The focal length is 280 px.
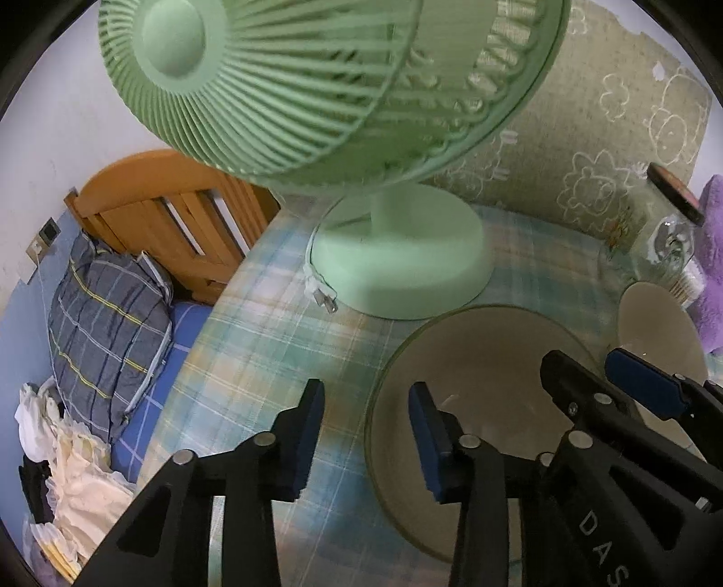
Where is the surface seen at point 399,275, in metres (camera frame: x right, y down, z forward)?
(0.027, -0.031, 0.214)

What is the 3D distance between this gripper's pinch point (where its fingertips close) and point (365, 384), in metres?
0.06

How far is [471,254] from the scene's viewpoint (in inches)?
8.68

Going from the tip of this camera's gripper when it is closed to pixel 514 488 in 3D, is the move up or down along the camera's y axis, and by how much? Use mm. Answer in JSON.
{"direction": "down", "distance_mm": 17}

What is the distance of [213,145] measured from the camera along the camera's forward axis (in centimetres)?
8.5

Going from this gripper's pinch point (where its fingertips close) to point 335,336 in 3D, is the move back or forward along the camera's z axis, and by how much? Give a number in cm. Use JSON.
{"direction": "forward", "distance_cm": 8.2}

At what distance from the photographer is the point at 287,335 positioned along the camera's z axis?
0.22 meters

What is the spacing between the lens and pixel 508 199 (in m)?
0.28

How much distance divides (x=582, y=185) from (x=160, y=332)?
85.3 centimetres

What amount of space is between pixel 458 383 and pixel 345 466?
8.9cm

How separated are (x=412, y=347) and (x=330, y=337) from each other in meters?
0.10

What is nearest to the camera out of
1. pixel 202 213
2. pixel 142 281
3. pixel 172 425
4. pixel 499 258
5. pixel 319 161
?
pixel 319 161

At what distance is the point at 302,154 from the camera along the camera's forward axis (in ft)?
0.28

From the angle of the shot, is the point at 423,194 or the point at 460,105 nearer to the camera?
the point at 460,105

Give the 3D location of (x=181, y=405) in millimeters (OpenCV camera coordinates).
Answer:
(-155, 77, 189)

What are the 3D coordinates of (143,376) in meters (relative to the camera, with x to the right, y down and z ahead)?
(-0.548, 0.152, 0.515)

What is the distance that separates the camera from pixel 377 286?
214 millimetres

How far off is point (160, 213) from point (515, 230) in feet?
2.11

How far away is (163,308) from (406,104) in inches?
30.25

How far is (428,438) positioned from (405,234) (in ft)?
0.61

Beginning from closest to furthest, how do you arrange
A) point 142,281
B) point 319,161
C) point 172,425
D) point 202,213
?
point 319,161
point 172,425
point 202,213
point 142,281

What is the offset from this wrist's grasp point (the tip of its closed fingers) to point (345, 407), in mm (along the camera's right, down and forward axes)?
(-13, 29, 51)

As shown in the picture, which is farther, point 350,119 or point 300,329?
point 300,329

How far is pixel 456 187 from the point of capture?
0.943 feet

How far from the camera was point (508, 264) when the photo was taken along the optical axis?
234mm

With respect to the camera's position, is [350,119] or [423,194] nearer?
[350,119]

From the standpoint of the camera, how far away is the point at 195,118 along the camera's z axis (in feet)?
0.23
